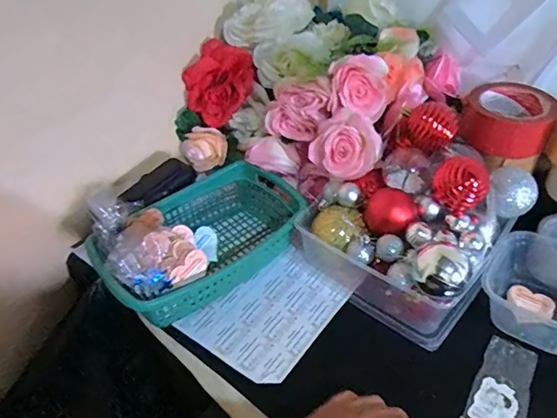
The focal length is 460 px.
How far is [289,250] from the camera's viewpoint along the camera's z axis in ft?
1.967

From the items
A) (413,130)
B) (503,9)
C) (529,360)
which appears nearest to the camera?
(529,360)

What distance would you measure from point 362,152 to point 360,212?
7.3cm

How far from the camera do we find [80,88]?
0.562 meters

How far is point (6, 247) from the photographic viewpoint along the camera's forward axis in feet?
1.919

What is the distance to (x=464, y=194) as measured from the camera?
0.493 m

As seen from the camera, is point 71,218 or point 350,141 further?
point 71,218

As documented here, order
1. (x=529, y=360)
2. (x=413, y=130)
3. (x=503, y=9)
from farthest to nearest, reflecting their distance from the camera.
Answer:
1. (x=503, y=9)
2. (x=413, y=130)
3. (x=529, y=360)

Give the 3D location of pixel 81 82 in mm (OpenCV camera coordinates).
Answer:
(-235, -151, 553)

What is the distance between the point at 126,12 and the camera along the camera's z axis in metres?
0.691

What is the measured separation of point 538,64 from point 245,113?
1.297ft

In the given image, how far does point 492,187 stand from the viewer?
1.656ft

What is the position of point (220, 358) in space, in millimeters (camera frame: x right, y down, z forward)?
(-61, 160, 494)

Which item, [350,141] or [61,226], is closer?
[350,141]

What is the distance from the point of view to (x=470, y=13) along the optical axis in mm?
619

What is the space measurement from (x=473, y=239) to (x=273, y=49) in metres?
0.346

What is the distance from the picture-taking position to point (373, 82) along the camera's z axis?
54.2 centimetres

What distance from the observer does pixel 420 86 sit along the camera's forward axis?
0.604 metres

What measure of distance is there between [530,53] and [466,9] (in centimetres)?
10.4

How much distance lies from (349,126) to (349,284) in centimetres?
18.6

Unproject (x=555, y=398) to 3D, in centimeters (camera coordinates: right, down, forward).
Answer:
(26.5, 18.1, 44.3)

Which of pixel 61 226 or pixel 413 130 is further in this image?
pixel 61 226

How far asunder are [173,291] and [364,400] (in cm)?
21.8
